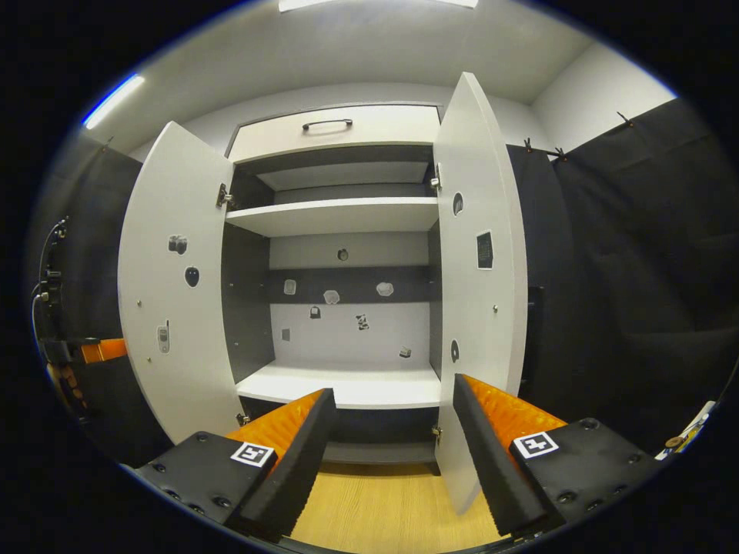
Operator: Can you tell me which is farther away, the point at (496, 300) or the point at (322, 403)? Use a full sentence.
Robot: As for the point at (496, 300) and the point at (322, 403), the farther away is the point at (496, 300).
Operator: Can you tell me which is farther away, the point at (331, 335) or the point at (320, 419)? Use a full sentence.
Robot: As for the point at (331, 335) and the point at (320, 419), the farther away is the point at (331, 335).
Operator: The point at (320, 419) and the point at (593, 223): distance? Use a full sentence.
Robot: The estimated distance from the point at (593, 223) to the point at (320, 419) is 759 millimeters.
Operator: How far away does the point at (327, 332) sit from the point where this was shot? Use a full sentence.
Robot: From the viewpoint of this photo, the point at (327, 332) is 476 millimeters away.
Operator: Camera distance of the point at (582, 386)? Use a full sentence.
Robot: Looking through the camera, the point at (582, 386) is about 436 millimeters away.
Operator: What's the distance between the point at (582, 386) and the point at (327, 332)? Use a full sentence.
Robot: The 3D distance between the point at (582, 386) and the point at (327, 332) comes to 728 millimeters.
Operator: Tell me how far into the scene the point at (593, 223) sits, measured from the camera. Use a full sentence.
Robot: In camera coordinates, the point at (593, 223) has a depth of 446 millimeters.
